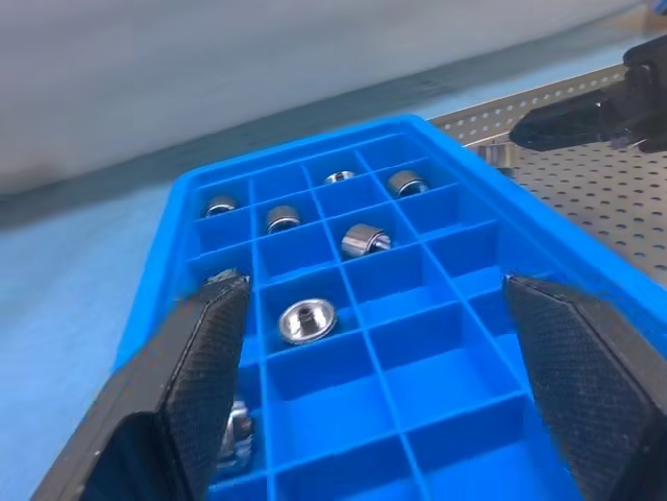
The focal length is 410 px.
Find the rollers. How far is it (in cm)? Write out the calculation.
Location: (307, 318)
Edges: (278, 327), (336, 314)
Size in pixels = sqrt((336 - 278)**2 + (327 - 314)**2) = 59 px
True size ~ 3.4 cm
Depth = focal length * true size / size in pixels = 410 * 3.4 / 59 = 23.6 cm
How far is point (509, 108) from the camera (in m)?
0.45
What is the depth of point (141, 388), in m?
0.06
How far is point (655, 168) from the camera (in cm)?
33.5
